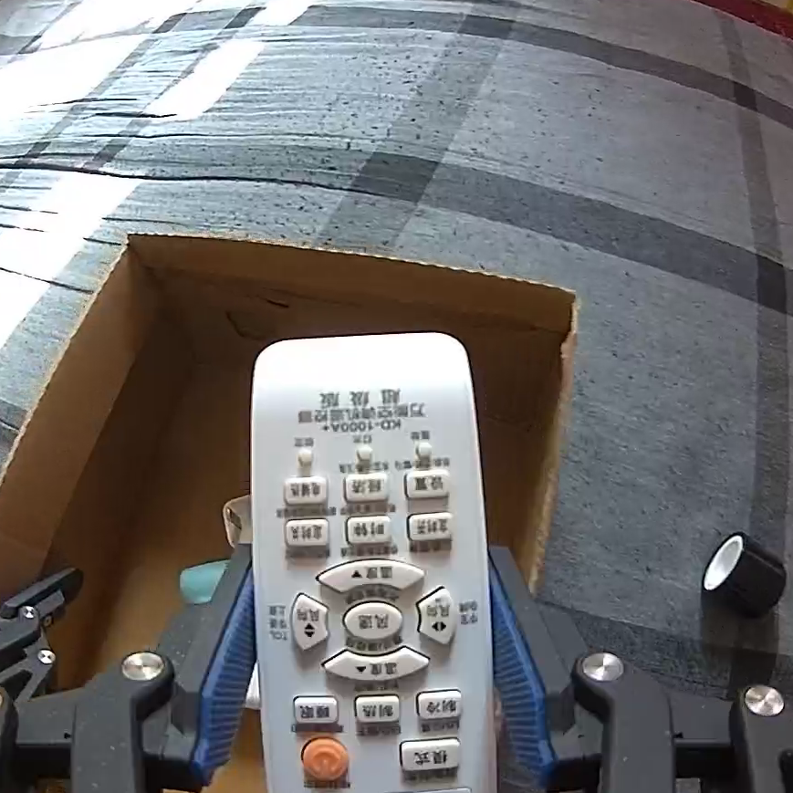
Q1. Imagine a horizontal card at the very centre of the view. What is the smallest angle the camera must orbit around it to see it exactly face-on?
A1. ~28 deg

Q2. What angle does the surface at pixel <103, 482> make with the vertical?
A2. ~6 deg

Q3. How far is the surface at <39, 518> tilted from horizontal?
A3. ~76 deg

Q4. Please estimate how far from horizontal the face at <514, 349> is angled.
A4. ~89 deg

